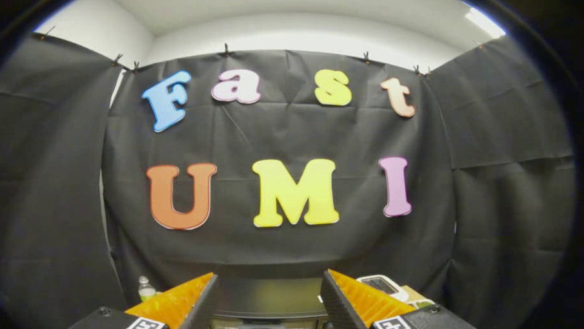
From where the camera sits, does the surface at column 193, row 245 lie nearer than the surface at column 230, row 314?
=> no
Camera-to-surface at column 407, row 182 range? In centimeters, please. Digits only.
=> 90
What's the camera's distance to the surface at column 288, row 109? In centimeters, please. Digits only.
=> 96
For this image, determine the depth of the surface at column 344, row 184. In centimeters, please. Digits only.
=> 88
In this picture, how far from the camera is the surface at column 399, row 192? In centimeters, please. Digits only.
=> 87
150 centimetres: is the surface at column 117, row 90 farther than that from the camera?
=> no
